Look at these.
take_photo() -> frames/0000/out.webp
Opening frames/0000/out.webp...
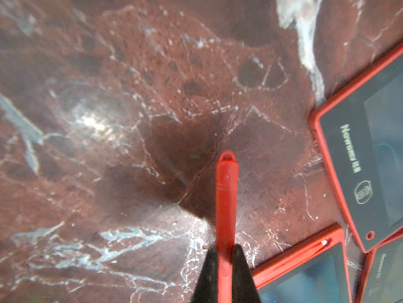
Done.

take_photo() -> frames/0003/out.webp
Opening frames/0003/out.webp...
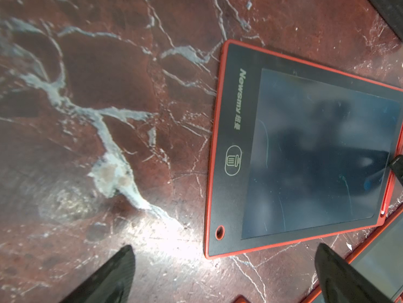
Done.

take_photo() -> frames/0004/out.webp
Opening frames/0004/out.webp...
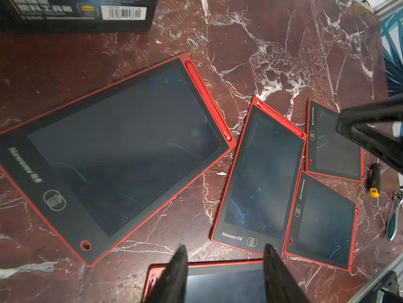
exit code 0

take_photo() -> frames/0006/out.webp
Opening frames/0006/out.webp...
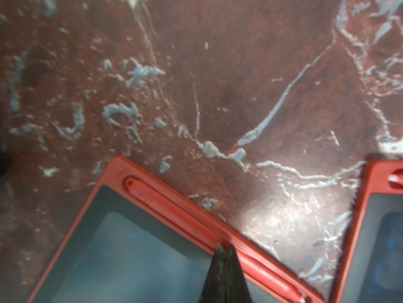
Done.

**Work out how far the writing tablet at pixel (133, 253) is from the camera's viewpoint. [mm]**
106mm

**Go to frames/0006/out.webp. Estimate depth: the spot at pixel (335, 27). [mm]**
70mm

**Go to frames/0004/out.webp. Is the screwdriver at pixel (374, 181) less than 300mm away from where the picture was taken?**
nope

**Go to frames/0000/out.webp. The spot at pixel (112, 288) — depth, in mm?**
118mm

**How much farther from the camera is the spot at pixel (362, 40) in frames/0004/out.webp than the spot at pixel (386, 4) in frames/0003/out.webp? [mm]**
347mm

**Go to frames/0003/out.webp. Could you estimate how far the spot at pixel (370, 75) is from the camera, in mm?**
149mm

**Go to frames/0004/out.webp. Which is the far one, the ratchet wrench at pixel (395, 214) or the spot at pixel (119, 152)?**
the ratchet wrench at pixel (395, 214)

